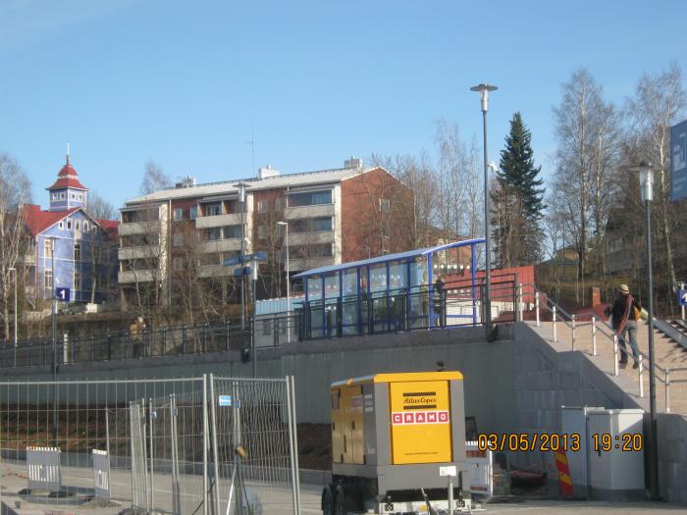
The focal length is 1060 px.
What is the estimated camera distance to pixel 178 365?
4344 cm

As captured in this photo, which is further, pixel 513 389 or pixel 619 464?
pixel 513 389

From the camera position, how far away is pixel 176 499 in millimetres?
15047

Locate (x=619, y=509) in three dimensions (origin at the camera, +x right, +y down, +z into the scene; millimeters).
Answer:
(4473, 4084, 17125)

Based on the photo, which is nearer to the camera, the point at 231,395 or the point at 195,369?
the point at 231,395

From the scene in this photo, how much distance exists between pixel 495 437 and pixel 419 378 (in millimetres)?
9302

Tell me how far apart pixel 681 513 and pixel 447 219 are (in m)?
55.2

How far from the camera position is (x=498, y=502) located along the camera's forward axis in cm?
1959

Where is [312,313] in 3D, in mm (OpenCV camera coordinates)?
(-993, 1797, 33969)

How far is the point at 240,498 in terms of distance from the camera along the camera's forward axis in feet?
43.6

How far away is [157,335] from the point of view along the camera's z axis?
152 ft

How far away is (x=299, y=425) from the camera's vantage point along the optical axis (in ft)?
108

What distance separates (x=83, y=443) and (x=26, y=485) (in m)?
2.22

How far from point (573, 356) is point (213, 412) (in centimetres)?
1121

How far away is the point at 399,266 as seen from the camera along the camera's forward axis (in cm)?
3198

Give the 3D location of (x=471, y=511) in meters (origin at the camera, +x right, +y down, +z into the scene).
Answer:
(2.07, 4.11, 17.09)

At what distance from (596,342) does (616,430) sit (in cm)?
524

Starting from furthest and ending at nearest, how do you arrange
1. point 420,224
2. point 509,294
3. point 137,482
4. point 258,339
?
point 420,224, point 258,339, point 509,294, point 137,482

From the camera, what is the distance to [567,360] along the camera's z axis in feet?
73.1

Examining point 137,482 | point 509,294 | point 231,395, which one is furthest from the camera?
point 509,294

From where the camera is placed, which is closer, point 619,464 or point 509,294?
point 619,464

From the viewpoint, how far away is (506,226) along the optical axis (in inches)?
2830

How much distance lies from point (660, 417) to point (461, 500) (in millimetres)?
5096
